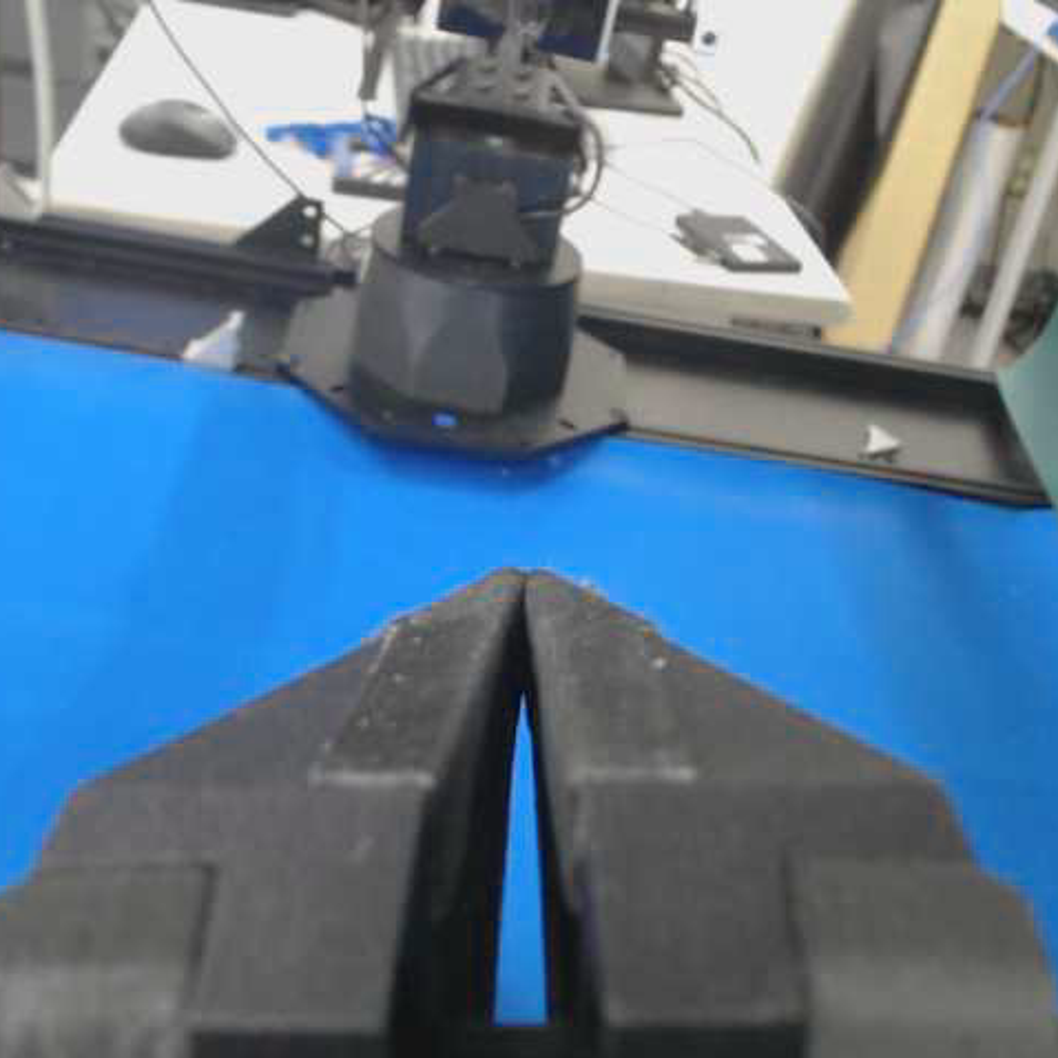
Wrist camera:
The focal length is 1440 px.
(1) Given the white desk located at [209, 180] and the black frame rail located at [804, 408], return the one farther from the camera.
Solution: the white desk
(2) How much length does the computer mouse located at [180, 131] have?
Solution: 80 millimeters
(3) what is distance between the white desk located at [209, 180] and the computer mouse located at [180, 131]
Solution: 63 millimeters
